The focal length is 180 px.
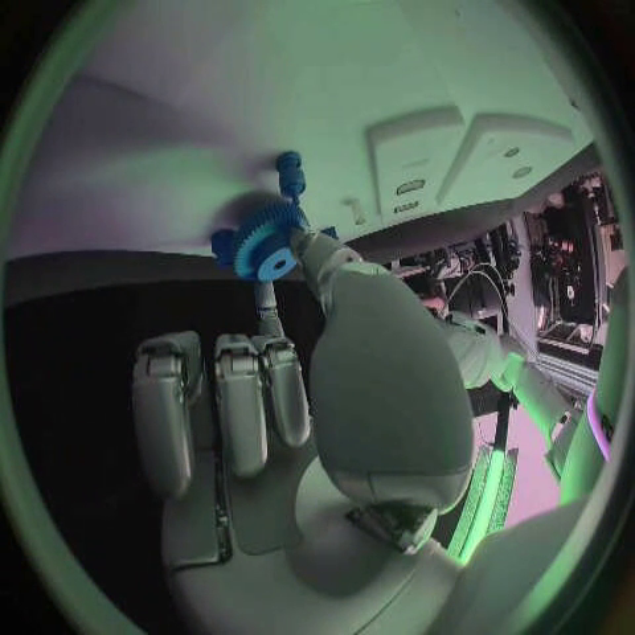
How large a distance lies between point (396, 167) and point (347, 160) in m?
0.030

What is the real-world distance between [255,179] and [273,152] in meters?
0.019

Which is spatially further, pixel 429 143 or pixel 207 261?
pixel 207 261

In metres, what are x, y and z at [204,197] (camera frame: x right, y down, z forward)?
(-0.062, -0.055, 0.082)

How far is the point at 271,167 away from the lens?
3.16 inches

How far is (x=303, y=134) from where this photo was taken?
0.212ft

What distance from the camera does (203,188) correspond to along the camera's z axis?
0.075m

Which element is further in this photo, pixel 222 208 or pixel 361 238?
pixel 361 238

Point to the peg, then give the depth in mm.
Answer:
[289, 164], 75 mm

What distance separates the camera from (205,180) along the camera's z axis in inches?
2.80

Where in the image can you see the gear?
(265,246)

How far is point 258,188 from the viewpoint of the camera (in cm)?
9.3

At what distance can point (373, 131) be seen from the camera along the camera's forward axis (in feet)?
0.217

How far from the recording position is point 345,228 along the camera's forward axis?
0.622ft

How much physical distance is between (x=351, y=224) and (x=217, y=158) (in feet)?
0.489

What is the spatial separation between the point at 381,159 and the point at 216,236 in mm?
122

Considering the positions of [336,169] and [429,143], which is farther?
[336,169]

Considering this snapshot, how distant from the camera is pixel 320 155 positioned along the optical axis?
80 mm

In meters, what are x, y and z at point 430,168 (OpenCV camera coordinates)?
(0.079, -0.080, 0.088)
